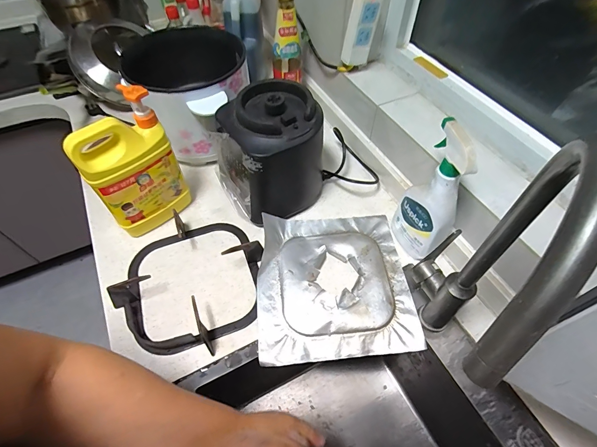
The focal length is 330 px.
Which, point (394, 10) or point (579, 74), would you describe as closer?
point (394, 10)

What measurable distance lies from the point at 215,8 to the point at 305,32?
14.34 inches

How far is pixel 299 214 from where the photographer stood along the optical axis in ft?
2.20

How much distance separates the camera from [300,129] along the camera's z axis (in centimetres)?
54.2

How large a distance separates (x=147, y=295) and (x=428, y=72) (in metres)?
0.69

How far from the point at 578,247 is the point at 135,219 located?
0.62 m

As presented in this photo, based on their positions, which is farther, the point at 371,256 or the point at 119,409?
the point at 371,256

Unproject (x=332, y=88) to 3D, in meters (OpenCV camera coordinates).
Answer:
(0.083, -0.330, 0.806)

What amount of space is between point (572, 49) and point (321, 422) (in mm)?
1057

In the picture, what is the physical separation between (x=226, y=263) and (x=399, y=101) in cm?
47.8

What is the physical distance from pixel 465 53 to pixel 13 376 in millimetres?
1047

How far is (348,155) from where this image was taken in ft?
2.51

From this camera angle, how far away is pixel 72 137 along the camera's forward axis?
1.553 feet

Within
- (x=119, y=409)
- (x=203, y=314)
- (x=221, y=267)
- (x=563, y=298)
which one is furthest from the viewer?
(x=221, y=267)

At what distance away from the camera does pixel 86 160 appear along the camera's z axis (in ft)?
1.65

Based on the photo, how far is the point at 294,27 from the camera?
0.74 meters

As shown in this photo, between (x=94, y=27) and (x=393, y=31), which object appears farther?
(x=94, y=27)

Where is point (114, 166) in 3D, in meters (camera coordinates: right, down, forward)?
(-0.287, -0.089, 0.515)

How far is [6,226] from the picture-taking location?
1.34m

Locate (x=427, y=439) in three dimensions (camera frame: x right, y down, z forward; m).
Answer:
(0.247, 0.415, 0.632)

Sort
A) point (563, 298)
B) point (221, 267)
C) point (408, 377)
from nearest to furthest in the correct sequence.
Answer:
1. point (563, 298)
2. point (221, 267)
3. point (408, 377)

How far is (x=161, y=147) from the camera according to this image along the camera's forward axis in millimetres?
550

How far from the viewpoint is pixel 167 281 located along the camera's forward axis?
23.09 inches
